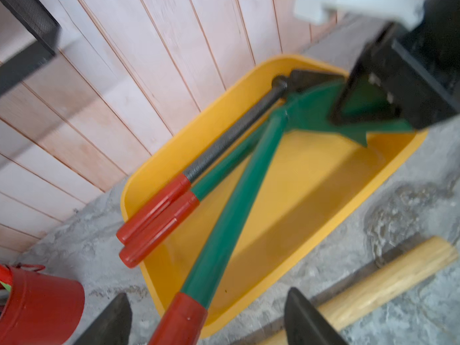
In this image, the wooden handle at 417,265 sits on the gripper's right.
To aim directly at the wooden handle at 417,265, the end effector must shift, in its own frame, down.
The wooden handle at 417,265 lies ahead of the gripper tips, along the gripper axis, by 9 cm.
